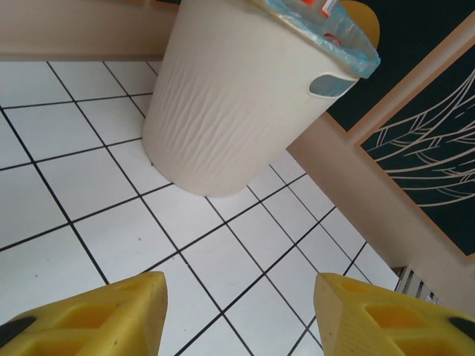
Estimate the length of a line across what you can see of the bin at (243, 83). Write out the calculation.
Physical size ≈ 20.2 cm
Edge pixels: (163, 59), (289, 144)
Size in the image = √((289 − 163)² + (144 − 59)²) = 152 px
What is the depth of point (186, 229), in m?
0.435
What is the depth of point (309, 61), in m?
0.297
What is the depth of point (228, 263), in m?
0.435
